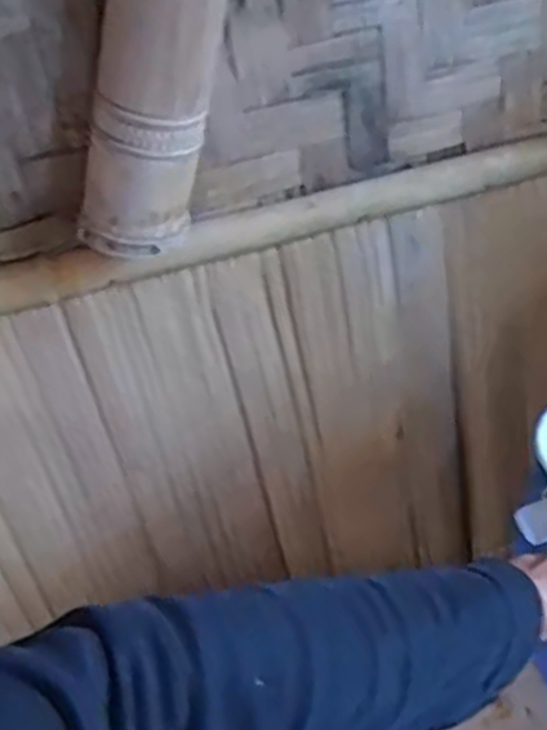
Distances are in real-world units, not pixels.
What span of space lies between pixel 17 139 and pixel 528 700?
66.0cm

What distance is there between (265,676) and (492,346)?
54.7 centimetres

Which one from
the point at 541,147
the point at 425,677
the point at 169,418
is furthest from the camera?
the point at 169,418

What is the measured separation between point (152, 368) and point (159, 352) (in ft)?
0.055

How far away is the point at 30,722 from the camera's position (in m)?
0.337

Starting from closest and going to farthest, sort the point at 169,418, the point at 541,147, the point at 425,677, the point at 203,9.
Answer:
the point at 425,677
the point at 203,9
the point at 541,147
the point at 169,418

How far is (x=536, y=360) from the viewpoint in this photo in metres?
0.886

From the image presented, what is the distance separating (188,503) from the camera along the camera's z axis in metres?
0.890

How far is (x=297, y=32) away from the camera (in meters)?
0.664

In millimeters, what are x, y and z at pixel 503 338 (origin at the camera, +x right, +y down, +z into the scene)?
(233, -27, 875)

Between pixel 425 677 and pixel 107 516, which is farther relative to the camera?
pixel 107 516

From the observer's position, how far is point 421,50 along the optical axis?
27.53 inches

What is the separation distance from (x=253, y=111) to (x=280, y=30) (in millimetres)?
68

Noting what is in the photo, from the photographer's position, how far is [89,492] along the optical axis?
2.828ft

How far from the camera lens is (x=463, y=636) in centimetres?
43.4

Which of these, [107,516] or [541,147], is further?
[107,516]

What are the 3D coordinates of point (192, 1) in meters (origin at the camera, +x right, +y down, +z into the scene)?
(-0.051, -0.232, 0.553)

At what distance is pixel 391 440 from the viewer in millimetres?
905

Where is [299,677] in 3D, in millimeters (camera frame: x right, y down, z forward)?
(14, 133, 404)

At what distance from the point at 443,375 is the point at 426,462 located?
9.6 centimetres

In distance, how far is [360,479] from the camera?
2.999 ft

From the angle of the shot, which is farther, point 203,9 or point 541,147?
point 541,147

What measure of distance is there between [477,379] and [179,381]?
0.971 feet
